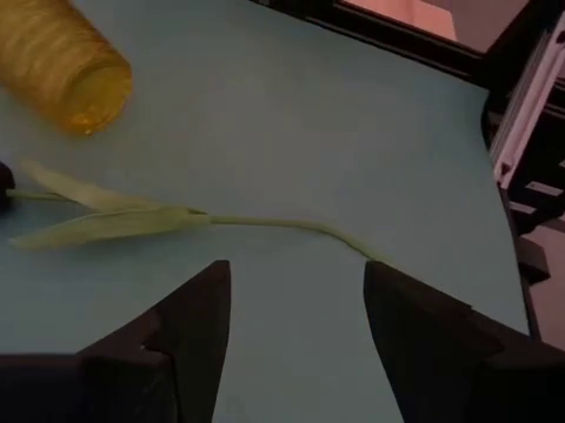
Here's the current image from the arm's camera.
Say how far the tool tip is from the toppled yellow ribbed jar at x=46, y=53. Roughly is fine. 8 inches
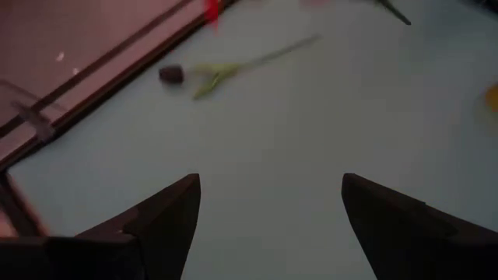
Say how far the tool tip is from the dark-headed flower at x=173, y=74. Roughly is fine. 16 inches
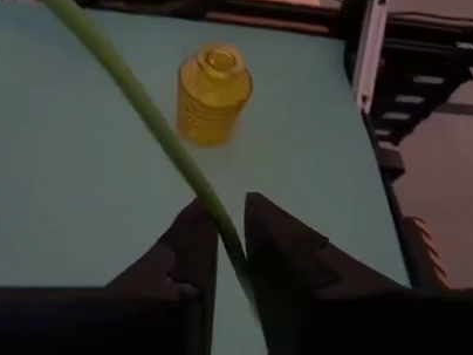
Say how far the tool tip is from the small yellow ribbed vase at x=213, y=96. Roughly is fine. 10 inches
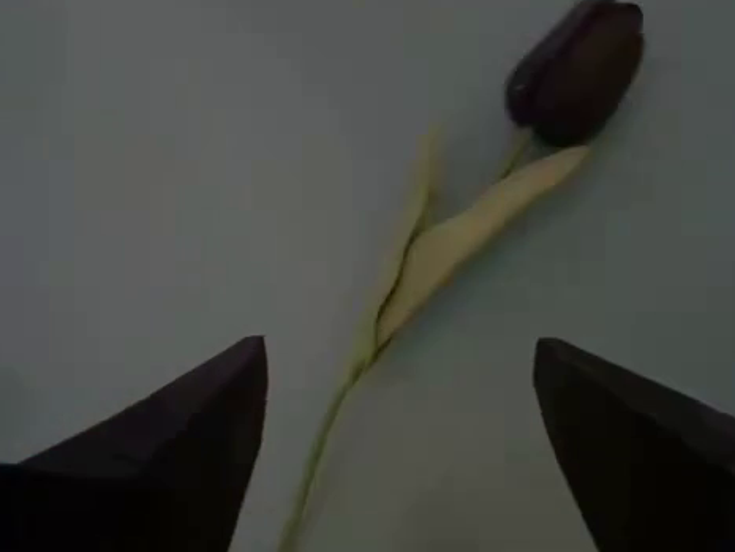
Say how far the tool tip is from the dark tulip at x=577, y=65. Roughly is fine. 4 inches
